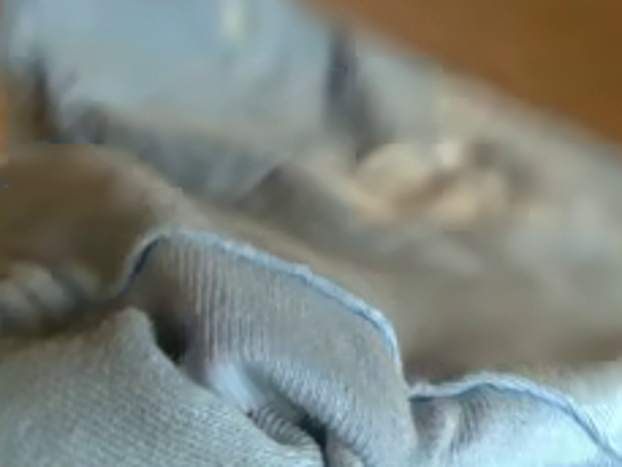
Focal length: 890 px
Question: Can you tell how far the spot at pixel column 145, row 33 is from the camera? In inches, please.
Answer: 17.9in.

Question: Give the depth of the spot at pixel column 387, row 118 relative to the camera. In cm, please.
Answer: 49.2cm.

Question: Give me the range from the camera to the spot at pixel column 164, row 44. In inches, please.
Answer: 18.0in.

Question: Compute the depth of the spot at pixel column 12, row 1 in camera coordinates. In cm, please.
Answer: 42.9cm.

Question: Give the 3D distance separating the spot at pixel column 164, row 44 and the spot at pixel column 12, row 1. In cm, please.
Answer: 7.6cm.

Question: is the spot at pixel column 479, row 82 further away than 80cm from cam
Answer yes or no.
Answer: No.

